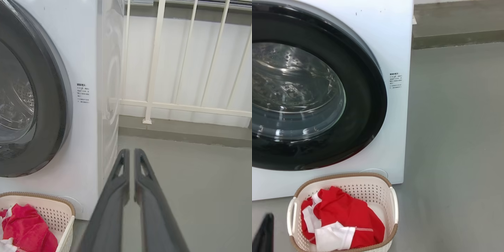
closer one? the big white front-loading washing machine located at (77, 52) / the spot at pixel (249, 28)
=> The big white front-loading washing machine located at (77, 52), by the look of it.
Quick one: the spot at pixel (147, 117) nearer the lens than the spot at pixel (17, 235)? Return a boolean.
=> False
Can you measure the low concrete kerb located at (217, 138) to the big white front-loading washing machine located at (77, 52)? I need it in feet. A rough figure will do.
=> ~4 feet
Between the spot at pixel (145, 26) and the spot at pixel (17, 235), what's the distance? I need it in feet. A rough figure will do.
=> Roughly 5 feet.
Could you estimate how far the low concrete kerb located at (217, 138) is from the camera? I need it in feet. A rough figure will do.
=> Its depth is about 4 feet.
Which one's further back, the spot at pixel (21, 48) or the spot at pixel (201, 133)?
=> My answer is the spot at pixel (201, 133).
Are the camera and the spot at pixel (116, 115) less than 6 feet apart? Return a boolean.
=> True
